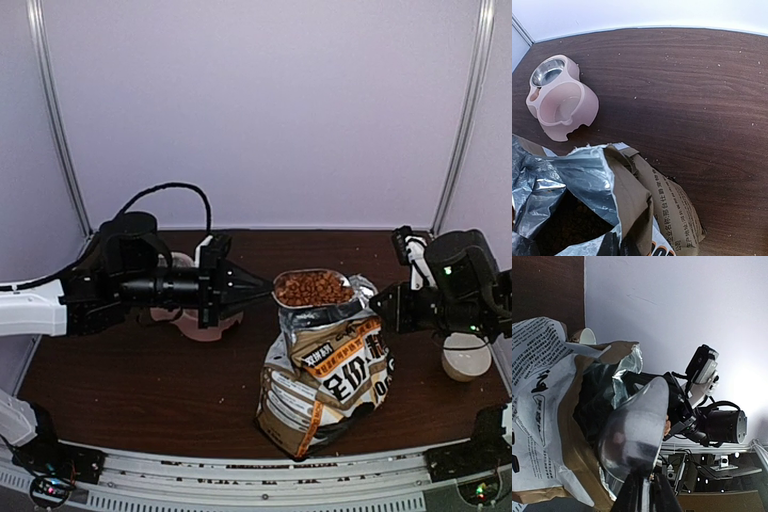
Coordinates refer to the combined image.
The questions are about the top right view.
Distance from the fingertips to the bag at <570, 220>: 124 millimeters.
